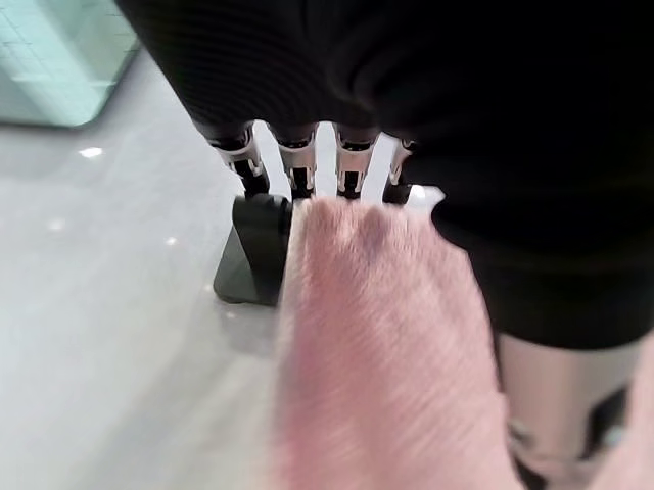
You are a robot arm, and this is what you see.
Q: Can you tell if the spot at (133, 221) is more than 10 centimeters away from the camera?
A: yes
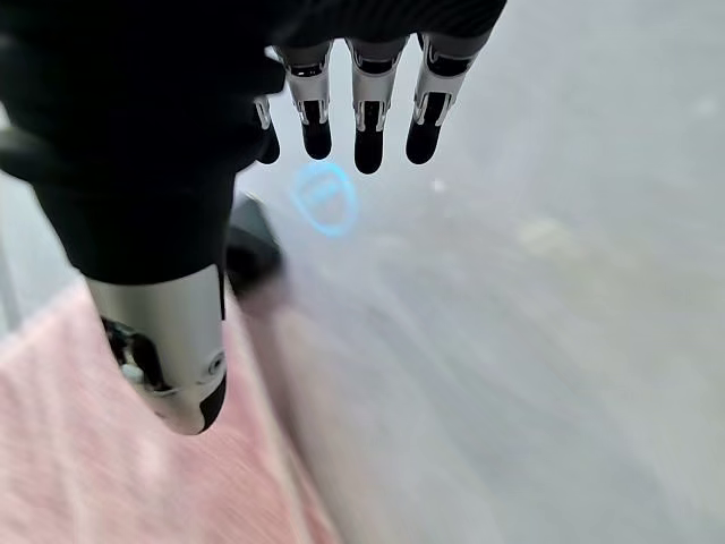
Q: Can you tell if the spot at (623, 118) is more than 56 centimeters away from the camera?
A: no
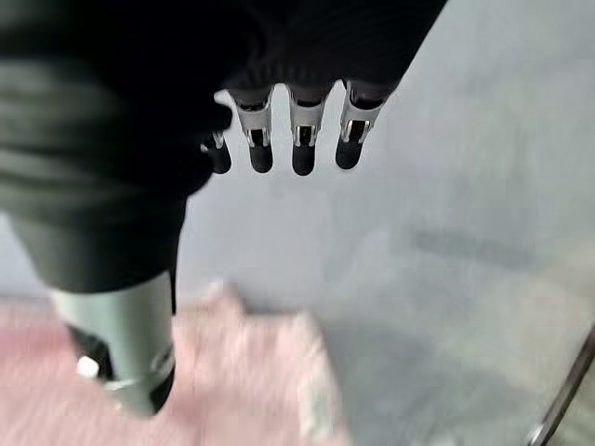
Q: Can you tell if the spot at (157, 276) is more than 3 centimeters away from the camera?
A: yes
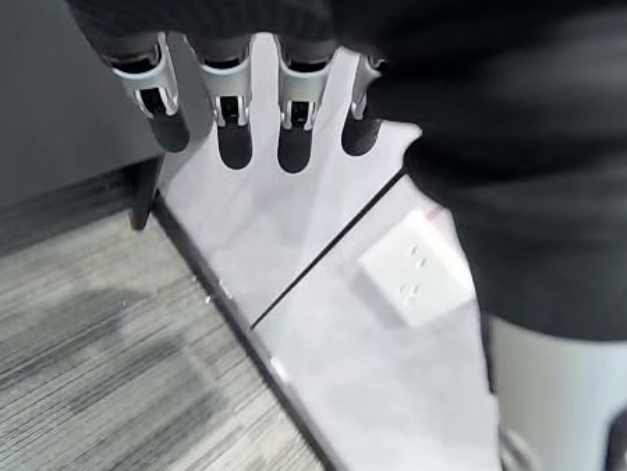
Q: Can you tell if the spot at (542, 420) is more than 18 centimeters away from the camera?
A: no
